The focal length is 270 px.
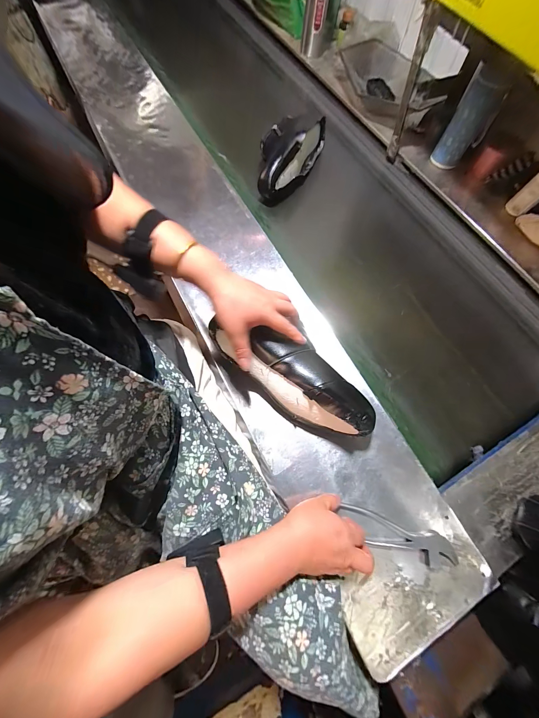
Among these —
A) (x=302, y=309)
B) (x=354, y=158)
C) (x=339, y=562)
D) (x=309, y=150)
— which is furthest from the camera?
(x=354, y=158)

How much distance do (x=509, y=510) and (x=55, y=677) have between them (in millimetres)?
584

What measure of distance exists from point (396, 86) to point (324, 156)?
339 millimetres

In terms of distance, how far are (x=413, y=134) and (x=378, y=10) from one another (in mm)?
539

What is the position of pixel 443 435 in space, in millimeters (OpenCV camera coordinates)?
(314, 139, 485)

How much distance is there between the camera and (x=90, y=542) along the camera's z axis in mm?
307

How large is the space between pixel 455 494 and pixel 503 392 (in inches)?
9.30

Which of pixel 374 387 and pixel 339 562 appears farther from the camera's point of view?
pixel 374 387

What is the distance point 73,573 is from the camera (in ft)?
1.021

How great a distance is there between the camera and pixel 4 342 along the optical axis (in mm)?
145

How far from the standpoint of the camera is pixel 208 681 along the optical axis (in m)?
0.839

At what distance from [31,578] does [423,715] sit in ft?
1.856

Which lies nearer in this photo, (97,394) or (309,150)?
(97,394)

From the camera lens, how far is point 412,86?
63.9 centimetres

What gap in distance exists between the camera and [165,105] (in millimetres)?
733

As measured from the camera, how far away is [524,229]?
2.166 ft

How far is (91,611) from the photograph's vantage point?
229 millimetres

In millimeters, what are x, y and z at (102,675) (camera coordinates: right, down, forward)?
(-126, 239, 202)

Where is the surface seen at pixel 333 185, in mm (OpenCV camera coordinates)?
(193, -528, 816)

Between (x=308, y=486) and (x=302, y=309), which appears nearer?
(x=308, y=486)

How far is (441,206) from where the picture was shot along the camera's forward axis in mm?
681

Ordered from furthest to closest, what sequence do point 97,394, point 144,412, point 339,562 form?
point 339,562
point 144,412
point 97,394

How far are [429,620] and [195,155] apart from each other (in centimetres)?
100.9
